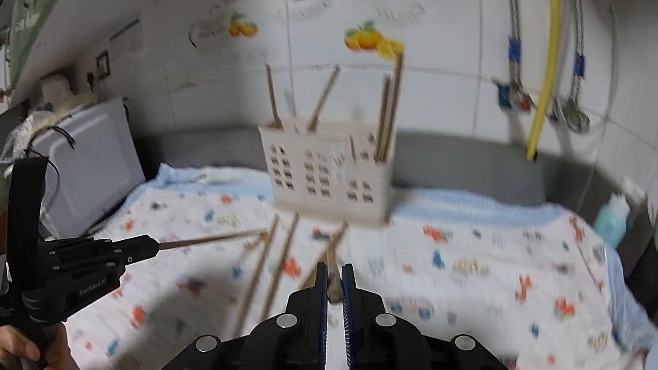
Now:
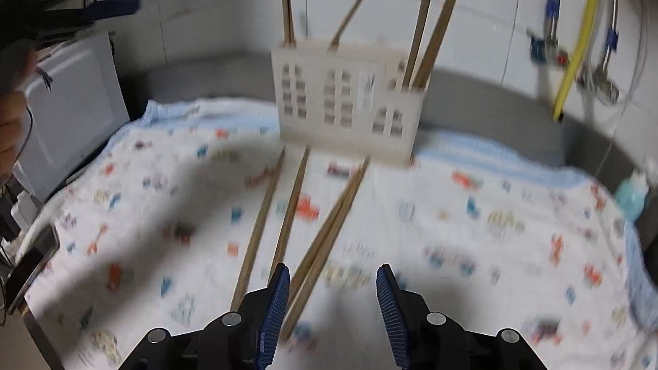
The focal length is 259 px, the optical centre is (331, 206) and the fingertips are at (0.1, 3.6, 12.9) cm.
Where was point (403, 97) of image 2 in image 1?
[369, 169]
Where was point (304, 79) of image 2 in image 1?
[287, 158]
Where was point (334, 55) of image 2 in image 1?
[311, 135]
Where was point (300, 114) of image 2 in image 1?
[288, 186]
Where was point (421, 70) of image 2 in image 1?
[384, 144]
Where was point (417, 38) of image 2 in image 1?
[382, 112]
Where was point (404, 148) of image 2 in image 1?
[376, 211]
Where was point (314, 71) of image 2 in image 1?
[295, 151]
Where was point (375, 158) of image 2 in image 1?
[352, 222]
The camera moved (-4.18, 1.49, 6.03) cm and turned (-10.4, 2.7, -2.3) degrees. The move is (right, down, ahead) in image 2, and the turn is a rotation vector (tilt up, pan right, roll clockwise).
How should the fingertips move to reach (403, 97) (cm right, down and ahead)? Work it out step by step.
Match in image 1: (369, 169)
Lens distortion: too large to triangulate
Estimated depth: about 26.0 cm
Right of the camera: about 8.0 cm
Down from the camera: about -12.0 cm
From the fingertips = (right, down, depth) - fingertips = (8.0, -12.0, 26.0) - (0.1, 3.6, 12.9) = (7.9, -15.6, 13.1) cm
Between the fingers? no
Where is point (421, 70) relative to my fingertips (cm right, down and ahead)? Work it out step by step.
Match in image 1: (384, 144)
Lens distortion: too large to triangulate
Estimated depth: about 22.8 cm
Right of the camera: about 9.3 cm
Down from the camera: about -14.0 cm
From the fingertips = (right, down, depth) - fingertips = (9.3, -14.0, 22.8) - (0.1, 3.6, 12.9) = (9.2, -17.6, 9.9) cm
Between the fingers? no
